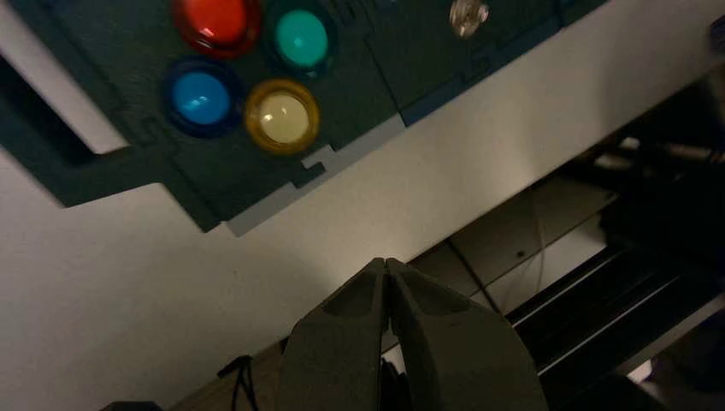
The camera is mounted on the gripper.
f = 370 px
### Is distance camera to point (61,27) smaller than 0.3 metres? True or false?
True

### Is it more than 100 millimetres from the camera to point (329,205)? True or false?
True

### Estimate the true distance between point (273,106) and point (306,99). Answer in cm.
Somewhere around 1.5 centimetres.

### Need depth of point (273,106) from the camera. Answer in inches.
It's roughly 6.2 inches from the lens.

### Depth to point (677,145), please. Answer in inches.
I'd say 15.3 inches.

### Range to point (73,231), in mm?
238 millimetres, roughly.

